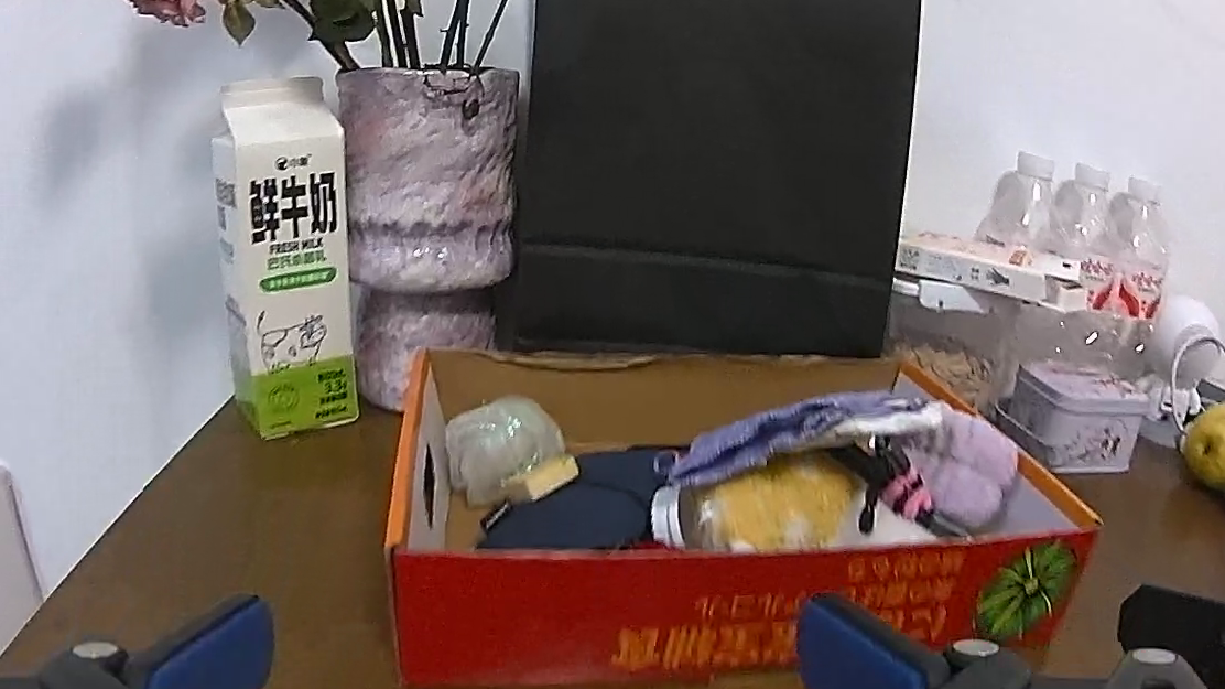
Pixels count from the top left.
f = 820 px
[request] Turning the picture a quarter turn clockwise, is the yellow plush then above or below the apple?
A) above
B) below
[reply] A
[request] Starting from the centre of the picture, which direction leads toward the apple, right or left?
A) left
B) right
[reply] B
